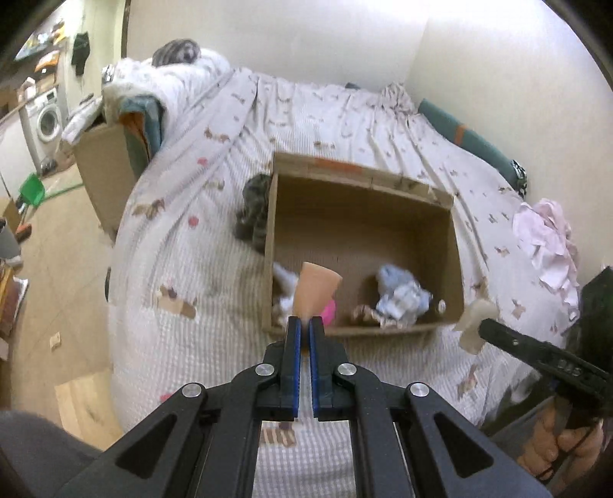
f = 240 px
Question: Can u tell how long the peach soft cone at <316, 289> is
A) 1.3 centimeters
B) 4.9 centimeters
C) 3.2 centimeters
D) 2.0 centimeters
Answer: C

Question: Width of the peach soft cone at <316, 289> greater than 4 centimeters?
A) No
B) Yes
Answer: A

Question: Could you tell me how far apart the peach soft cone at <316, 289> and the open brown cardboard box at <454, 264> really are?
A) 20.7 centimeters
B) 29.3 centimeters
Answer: B

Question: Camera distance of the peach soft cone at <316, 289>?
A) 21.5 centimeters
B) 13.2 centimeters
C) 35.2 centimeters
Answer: B

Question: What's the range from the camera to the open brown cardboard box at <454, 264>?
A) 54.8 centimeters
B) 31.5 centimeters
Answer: B

